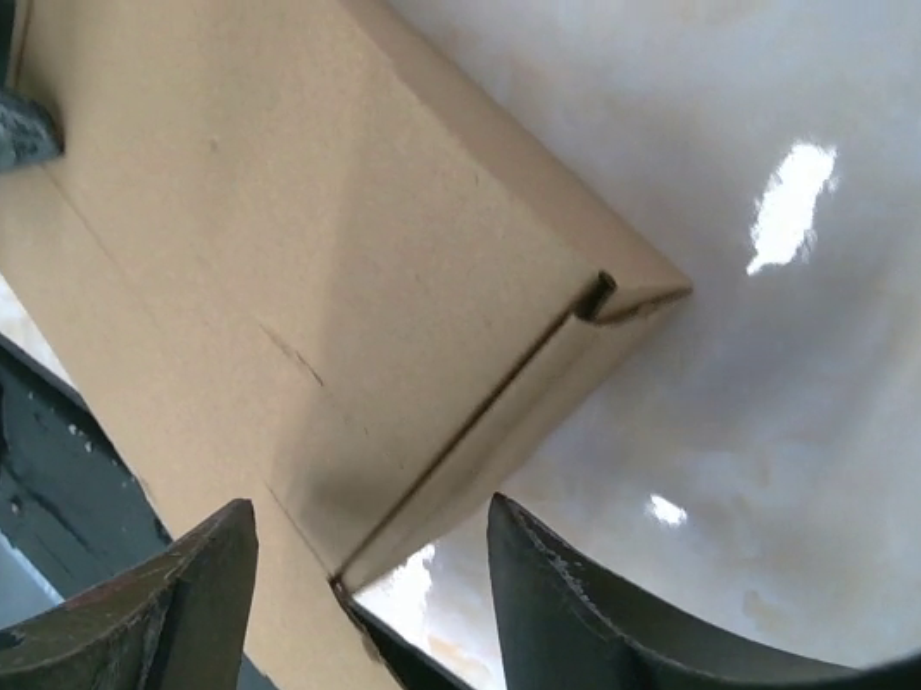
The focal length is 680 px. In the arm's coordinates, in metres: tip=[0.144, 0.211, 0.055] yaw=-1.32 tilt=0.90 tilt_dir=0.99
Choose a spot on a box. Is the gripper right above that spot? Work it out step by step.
Box: pixel (323, 288)
Going straight down, the gripper lands at: (372, 511)
Offset right in the picture: about -0.007 m
Offset up in the picture: about 0.048 m
Picture right, in the arm's axes = (cos(yaw), sin(yaw)) = (cos(-1.32), sin(-1.32)) = (0.248, -0.969)
Picture up, in the arm's axes = (-sin(yaw), cos(yaw)) = (0.969, 0.248)
Move = offset right * picture right + offset up * picture up = -0.007 * (0.248, -0.969) + 0.048 * (0.969, 0.248) = (0.045, 0.019) m
Target = tip + move = (0.144, 0.211) + (0.045, 0.019) = (0.189, 0.230) m
Distance to move = sqrt(0.045^2 + 0.019^2) = 0.049 m
Lined up (within 0.02 m)? 0.049 >= 0.02, so no
